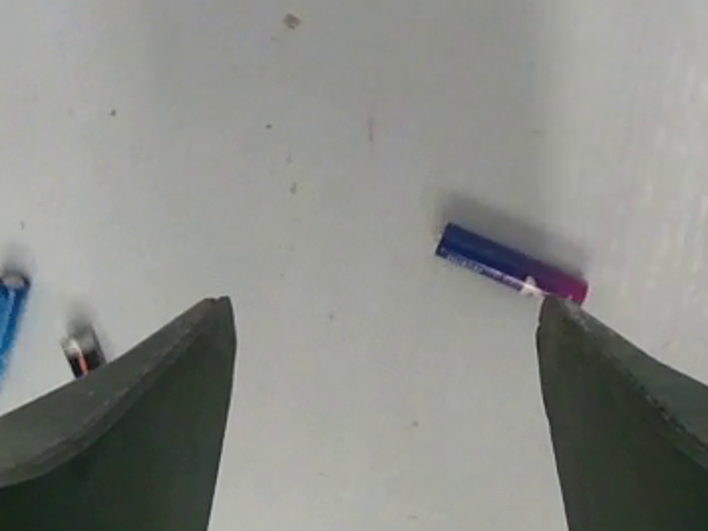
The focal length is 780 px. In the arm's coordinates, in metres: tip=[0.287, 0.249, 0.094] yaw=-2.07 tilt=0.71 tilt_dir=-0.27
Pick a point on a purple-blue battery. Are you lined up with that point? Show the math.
Purple-blue battery: at (468, 249)
Where the gripper would land if lowered vertically: (438, 233)
Error right in the picture ~ 0.008 m
Error up in the picture ~ -0.004 m
Picture right, in the arm's axes = (cos(yaw), sin(yaw)) = (cos(-2.07), sin(-2.07)) = (-0.479, -0.878)
Picture up, in the arm's axes = (-sin(yaw), cos(yaw)) = (0.878, -0.479)
Move = error right * picture right + error up * picture up = 0.008 * (-0.479, -0.878) + (-0.004) * (0.878, -0.479) = (-0.007, -0.005) m
Target = tip + move = (0.287, 0.249) + (-0.007, -0.005) = (0.280, 0.244) m
Length of the move = sqrt((-0.007)**2 + (-0.005)**2) = 0.009 m
Lined up (within 0.02 m)? 0.009 < 0.02, so yes
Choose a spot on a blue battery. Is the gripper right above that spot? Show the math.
Blue battery: at (4, 319)
Where the gripper would land if lowered vertically: (438, 233)
Error right in the picture ~ -0.141 m
Error up in the picture ~ -0.032 m
Picture right, in the arm's axes = (cos(yaw), sin(yaw)) = (cos(-2.07), sin(-2.07)) = (-0.479, -0.878)
Picture up, in the arm's axes = (-sin(yaw), cos(yaw)) = (0.878, -0.479)
Move = error right * picture right + error up * picture up = -0.141 * (-0.479, -0.878) + (-0.032) * (0.878, -0.479) = (0.039, 0.139) m
Target = tip + move = (0.287, 0.249) + (0.039, 0.139) = (0.326, 0.388) m
Length of the move = sqrt(0.039**2 + 0.139**2) = 0.144 m
Lined up (within 0.02 m)? 0.144 >= 0.02, so no
